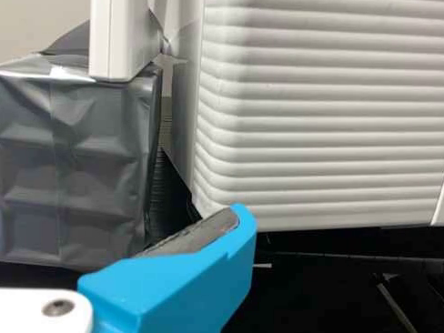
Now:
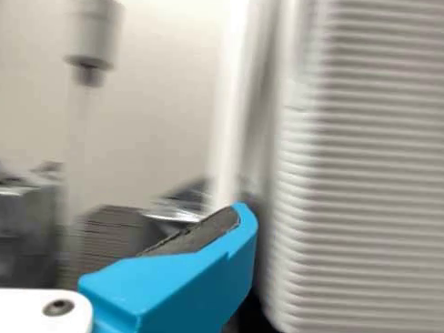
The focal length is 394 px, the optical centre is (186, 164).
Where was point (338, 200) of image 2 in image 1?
[281, 26]
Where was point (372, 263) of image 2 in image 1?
[324, 121]
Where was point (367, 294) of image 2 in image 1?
[314, 165]
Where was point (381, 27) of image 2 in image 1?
out of view
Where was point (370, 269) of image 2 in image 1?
[321, 130]
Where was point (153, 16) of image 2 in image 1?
out of view
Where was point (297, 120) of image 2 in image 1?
out of view
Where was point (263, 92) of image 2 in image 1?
out of view
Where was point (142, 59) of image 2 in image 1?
out of view
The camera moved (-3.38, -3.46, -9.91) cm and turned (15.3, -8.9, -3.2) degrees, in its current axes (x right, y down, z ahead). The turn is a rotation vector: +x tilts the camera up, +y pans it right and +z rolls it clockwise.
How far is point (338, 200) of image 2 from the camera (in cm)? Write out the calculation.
Match in image 1: (281, 26)
Lens distortion: small
Corrected for the turn = (281, 26) rotated by (-15.3, 8.9, 3.2) degrees = (347, 140)
Shift in y = 140 - 200 = -60 px
Pixels from centre = 140 - 164 = -24 px
Depth = (focal length * move down - pixels from centre * move ahead) / shift = (394 * (-3.46) - (-24) * (-9.91)) / (-60) = (-1363.24 - 237.84) / (-60) = -1601.08 / (-60) = 26.7 cm
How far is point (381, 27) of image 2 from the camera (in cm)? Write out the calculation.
Match in image 1: out of view, so can't triangulate
Depth by eye: about 25.6 cm
